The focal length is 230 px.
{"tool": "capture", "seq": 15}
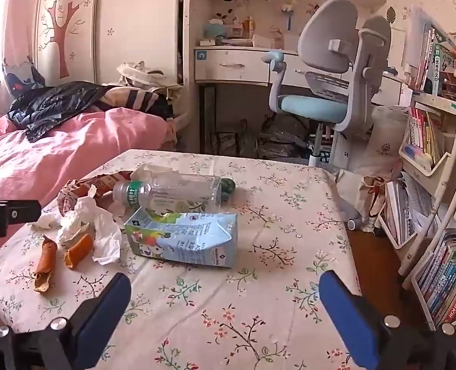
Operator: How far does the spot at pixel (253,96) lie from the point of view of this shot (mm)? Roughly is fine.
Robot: 1654
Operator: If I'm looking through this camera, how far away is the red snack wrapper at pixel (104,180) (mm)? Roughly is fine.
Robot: 323
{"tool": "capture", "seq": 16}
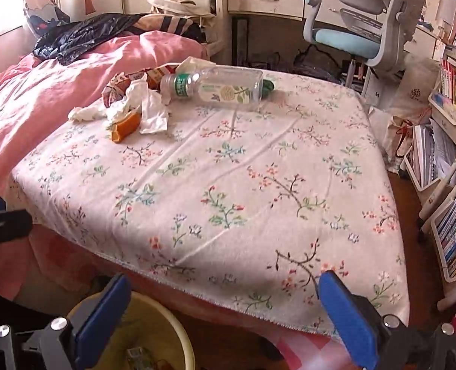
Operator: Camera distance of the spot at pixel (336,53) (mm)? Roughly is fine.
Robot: 1414
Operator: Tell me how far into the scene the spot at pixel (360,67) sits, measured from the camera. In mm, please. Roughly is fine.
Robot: 1271
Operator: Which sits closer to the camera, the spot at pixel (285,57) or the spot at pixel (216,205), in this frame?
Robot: spot at pixel (216,205)
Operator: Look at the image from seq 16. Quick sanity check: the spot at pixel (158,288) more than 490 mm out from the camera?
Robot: No.
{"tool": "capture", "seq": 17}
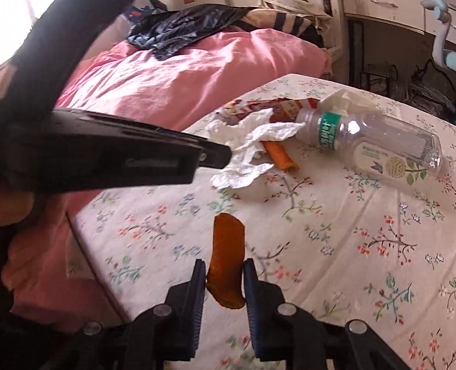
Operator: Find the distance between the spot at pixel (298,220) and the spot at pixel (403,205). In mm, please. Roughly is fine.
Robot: 110
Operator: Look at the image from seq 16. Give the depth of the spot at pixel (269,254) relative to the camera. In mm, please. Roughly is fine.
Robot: 151
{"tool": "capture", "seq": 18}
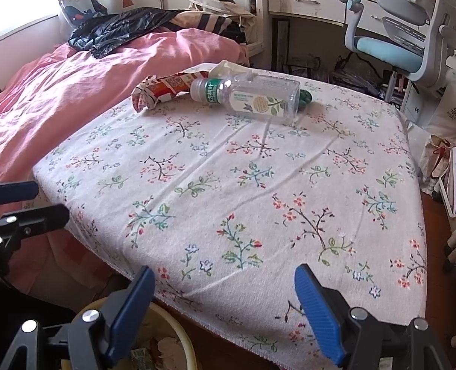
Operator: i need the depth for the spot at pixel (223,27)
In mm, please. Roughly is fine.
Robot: 782
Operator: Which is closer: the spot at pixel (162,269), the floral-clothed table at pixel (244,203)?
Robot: spot at pixel (162,269)
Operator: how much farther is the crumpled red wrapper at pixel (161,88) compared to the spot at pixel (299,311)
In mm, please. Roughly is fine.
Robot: 225
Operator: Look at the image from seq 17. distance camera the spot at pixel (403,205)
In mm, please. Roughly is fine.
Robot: 174
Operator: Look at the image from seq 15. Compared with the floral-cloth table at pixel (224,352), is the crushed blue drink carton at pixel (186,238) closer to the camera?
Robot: No.
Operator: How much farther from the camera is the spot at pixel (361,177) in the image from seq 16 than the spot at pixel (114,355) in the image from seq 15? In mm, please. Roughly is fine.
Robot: 83
